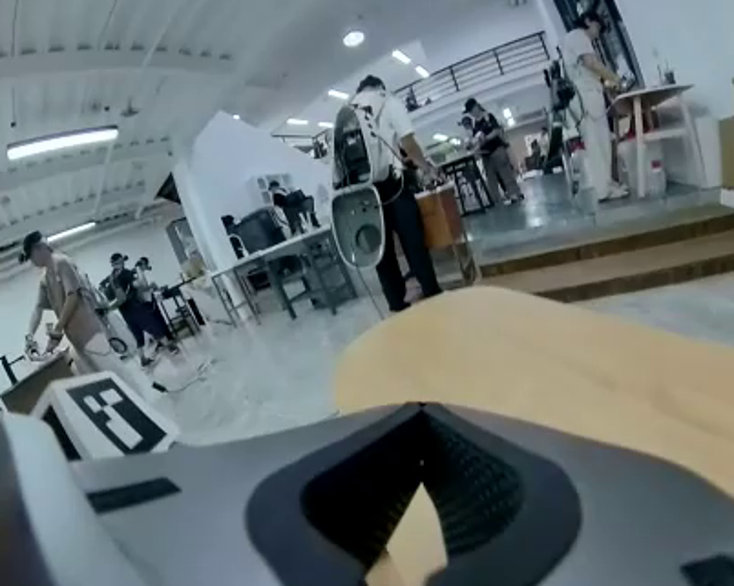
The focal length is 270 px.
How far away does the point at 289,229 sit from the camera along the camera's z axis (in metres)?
4.086

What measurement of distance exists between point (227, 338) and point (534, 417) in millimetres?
3510

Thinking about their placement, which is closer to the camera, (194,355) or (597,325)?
(597,325)

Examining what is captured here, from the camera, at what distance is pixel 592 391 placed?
0.295 m

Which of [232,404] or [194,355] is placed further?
[194,355]

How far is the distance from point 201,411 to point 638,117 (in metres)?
3.571

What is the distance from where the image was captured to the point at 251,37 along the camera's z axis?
2.053m

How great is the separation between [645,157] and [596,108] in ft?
1.742

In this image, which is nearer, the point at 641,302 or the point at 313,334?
the point at 641,302

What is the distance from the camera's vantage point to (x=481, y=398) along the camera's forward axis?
1.296 feet

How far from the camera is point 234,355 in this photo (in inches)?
102.79

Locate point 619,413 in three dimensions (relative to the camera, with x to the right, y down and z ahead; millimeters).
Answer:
(302, 161, 244)

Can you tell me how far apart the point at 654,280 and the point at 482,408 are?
1.370 meters

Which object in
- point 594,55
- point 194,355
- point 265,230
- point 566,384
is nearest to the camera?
point 566,384

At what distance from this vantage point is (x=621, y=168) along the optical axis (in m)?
1.783

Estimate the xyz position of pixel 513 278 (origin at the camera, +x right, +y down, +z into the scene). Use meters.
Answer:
(0.900, -0.080, 1.548)

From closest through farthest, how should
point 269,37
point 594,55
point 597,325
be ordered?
point 597,325 → point 594,55 → point 269,37

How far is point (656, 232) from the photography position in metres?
1.053

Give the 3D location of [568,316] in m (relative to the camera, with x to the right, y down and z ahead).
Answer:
(0.394, 0.055, 0.458)

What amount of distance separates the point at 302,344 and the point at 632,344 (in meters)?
2.152

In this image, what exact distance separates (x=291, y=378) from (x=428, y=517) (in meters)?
1.612

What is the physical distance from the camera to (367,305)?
2.495 metres

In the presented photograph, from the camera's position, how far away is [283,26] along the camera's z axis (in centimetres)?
188.8
